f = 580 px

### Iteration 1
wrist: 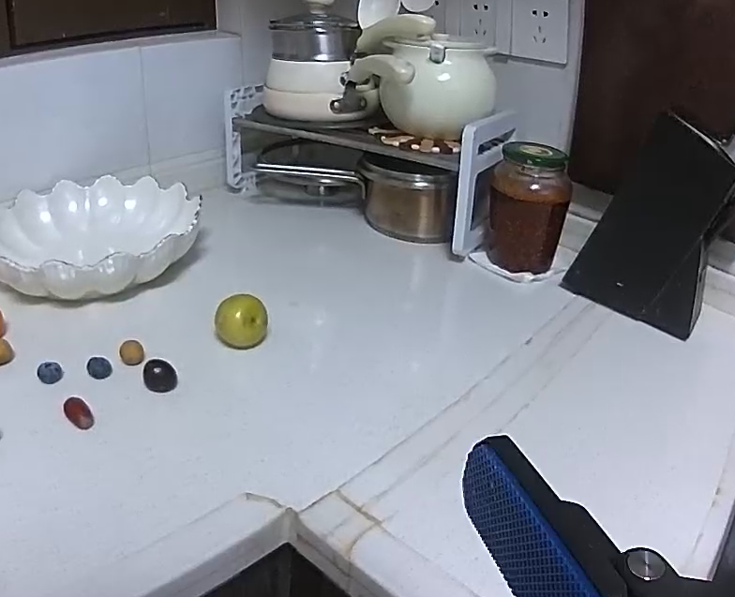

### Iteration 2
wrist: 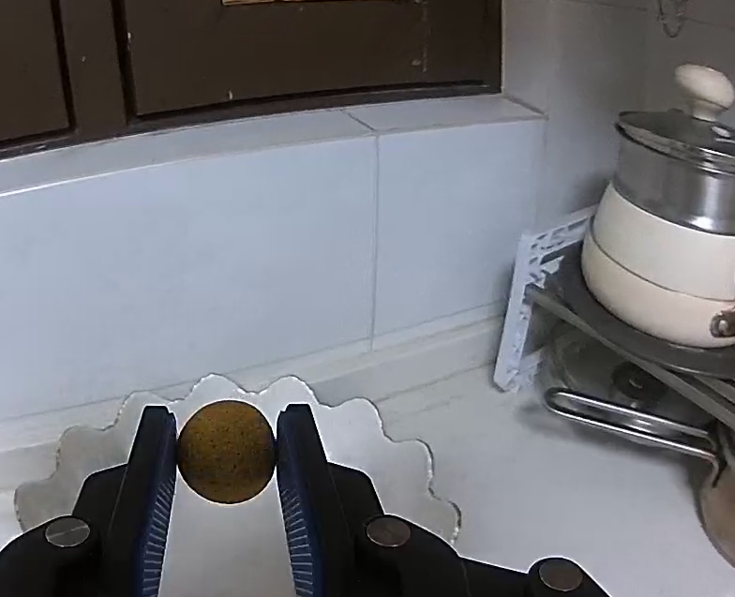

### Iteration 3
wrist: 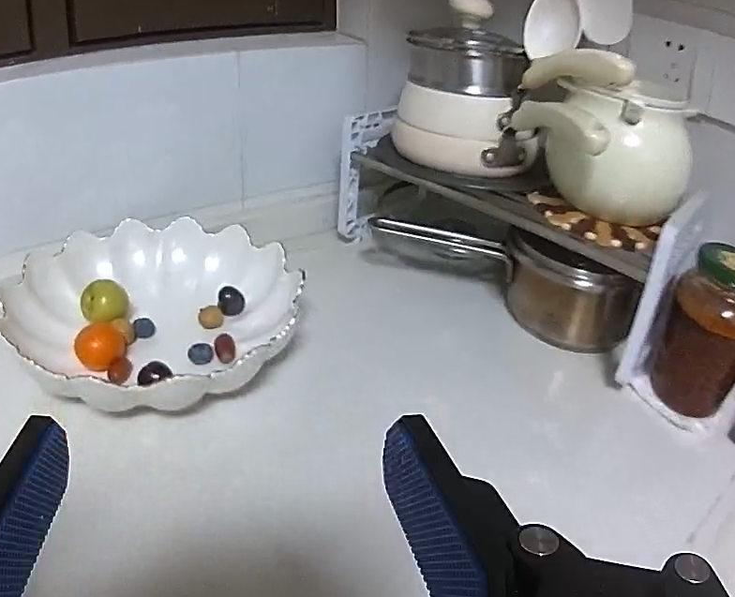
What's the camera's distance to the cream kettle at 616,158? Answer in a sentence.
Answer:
The distance between the lens and the cream kettle at 616,158 is 49.3 cm.
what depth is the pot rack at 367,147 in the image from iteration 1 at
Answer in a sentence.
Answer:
Along the camera's viewing axis, the pot rack at 367,147 in the image from iteration 1 is 70.9 cm out.
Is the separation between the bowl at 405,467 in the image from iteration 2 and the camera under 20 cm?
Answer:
No.
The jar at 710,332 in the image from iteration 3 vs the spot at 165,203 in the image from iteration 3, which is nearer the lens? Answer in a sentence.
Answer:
Between the jar at 710,332 in the image from iteration 3 and the spot at 165,203 in the image from iteration 3, the lens is nearest to the jar at 710,332 in the image from iteration 3.
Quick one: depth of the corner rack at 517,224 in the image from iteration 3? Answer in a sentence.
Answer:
The depth at the corner rack at 517,224 in the image from iteration 3 is 55.7 cm.
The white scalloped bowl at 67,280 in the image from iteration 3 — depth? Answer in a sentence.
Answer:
The white scalloped bowl at 67,280 in the image from iteration 3 lies at roughly 52.7 cm from the camera.
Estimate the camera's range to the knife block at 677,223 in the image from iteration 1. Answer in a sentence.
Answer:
The knife block at 677,223 in the image from iteration 1 appears at a camera distance of 54.7 cm.
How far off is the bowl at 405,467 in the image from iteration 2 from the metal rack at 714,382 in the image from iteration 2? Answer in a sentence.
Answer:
Measured in 3D, the distance from the metal rack at 714,382 in the image from iteration 2 to the bowl at 405,467 in the image from iteration 2 is 23.3 cm.
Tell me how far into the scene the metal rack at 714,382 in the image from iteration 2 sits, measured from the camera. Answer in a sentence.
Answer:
Looking through the camera, the metal rack at 714,382 in the image from iteration 2 is about 35.9 cm away.
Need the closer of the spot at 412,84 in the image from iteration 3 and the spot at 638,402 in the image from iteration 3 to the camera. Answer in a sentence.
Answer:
Of the spot at 638,402 in the image from iteration 3 and the spot at 412,84 in the image from iteration 3, the one nearer the lens is the spot at 638,402 in the image from iteration 3.
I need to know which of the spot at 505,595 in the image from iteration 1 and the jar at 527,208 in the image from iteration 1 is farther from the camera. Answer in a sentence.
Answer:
Of the spot at 505,595 in the image from iteration 1 and the jar at 527,208 in the image from iteration 1, the one sitting further away is the jar at 527,208 in the image from iteration 1.
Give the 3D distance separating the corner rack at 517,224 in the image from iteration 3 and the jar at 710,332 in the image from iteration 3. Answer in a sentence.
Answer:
The Euclidean distance from the corner rack at 517,224 in the image from iteration 3 to the jar at 710,332 in the image from iteration 3 measures 21.9 cm.
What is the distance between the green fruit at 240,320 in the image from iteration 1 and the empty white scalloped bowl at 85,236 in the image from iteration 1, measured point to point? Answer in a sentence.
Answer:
As the crow flies, the green fruit at 240,320 in the image from iteration 1 to the empty white scalloped bowl at 85,236 in the image from iteration 1 is 33.1 cm.
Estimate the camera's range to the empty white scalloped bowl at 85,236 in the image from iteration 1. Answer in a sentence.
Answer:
The empty white scalloped bowl at 85,236 in the image from iteration 1 is at a depth of 68.9 cm.
